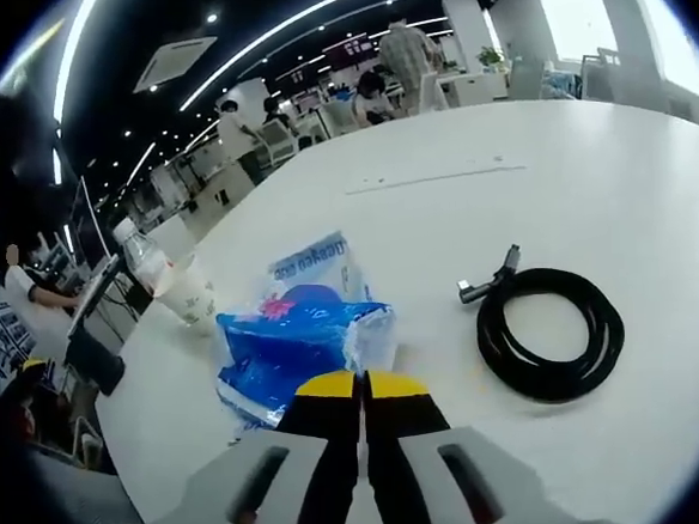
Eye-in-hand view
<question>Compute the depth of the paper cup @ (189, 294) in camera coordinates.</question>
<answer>0.239 m</answer>
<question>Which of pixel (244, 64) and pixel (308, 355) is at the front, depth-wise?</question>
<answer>pixel (308, 355)</answer>
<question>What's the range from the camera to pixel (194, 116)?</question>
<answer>4.424 m</answer>
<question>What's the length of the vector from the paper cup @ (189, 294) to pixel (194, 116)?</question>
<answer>6.467 m</answer>
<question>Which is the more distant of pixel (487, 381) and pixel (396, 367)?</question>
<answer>pixel (396, 367)</answer>
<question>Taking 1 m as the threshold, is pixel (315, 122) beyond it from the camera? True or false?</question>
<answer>true</answer>
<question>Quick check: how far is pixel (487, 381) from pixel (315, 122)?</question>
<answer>3.566 m</answer>
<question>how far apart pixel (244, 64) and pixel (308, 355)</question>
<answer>6.029 m</answer>
